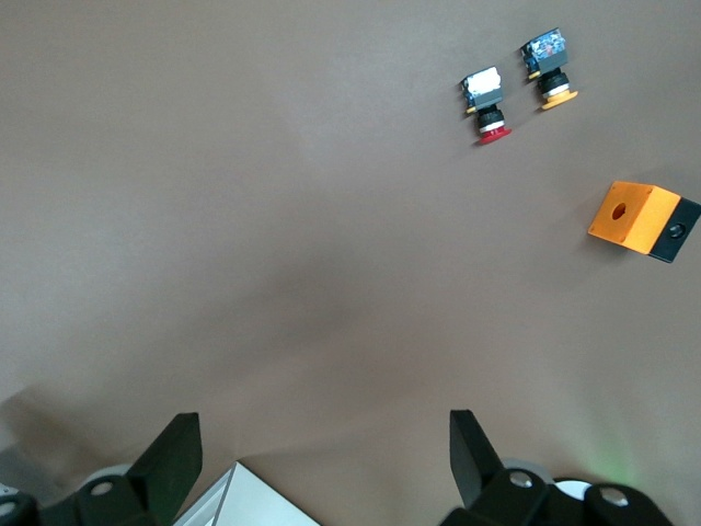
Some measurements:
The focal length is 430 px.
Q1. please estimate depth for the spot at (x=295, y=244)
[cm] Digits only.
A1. 54.4

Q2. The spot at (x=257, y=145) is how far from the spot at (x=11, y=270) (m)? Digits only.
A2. 0.365

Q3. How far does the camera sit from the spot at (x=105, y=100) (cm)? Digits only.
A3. 49.3

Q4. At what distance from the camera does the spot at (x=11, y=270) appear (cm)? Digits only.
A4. 54.7

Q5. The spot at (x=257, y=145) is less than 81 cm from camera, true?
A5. yep

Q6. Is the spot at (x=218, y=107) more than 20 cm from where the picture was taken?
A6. yep

